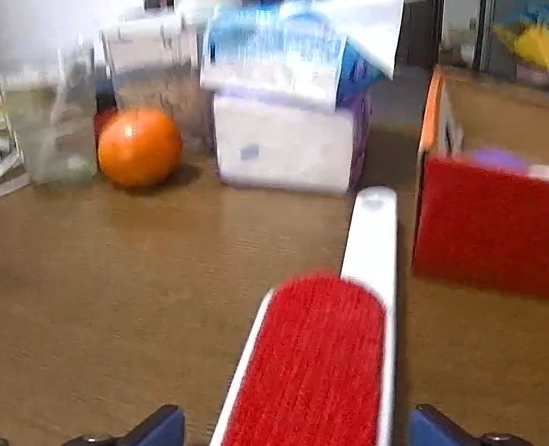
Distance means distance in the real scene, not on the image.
The point at (241, 152) lies at a distance from the point at (452, 363) of about 21 cm.
Measured from the camera, the farther of the point at (241, 152) and the point at (456, 85) is the point at (456, 85).
With the point at (516, 419) set to zero depth, the point at (329, 112) sits at 14 cm.
The point at (168, 188) lies at roughly 35 cm from the camera.
